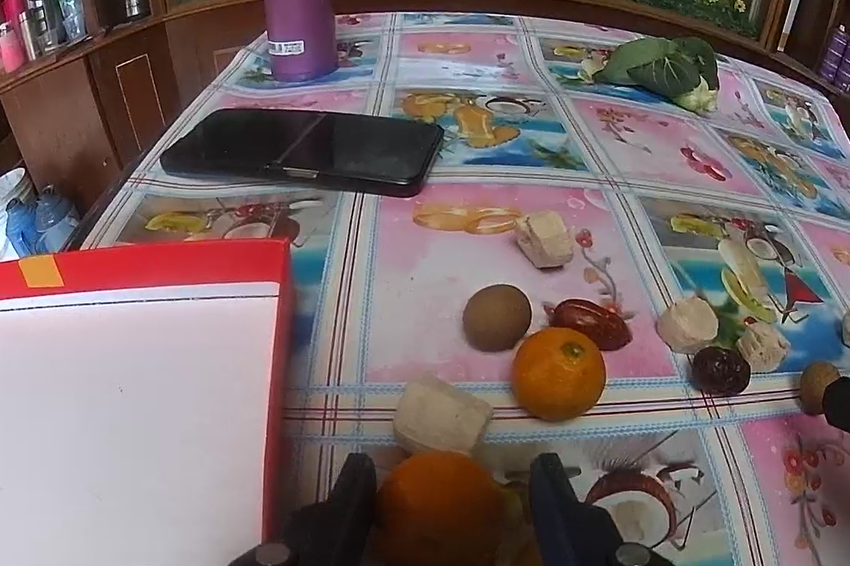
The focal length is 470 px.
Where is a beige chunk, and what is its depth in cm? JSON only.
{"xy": [434, 417], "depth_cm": 13.1}
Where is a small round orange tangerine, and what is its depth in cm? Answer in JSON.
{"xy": [560, 373], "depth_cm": 14.1}
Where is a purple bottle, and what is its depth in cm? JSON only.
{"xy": [300, 35], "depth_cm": 31.5}
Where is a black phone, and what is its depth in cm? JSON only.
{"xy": [342, 152], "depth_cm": 24.0}
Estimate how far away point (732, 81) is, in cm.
41.9
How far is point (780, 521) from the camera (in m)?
0.132
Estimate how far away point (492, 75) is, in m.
0.363
